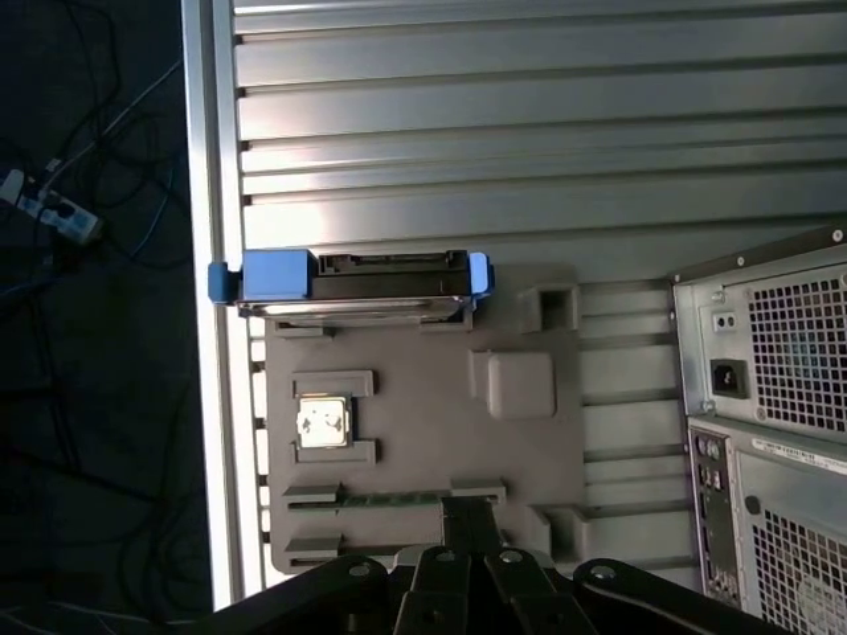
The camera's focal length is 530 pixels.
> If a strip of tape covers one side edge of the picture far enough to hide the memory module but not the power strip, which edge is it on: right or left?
Right.
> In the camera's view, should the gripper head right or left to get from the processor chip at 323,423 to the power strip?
Left.
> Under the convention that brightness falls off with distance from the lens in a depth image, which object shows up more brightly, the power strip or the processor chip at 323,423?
The processor chip.
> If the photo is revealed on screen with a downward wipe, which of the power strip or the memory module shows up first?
The power strip.
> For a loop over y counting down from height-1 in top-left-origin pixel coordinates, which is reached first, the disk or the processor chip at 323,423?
The processor chip.
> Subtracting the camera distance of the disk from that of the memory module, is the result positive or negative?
Positive.
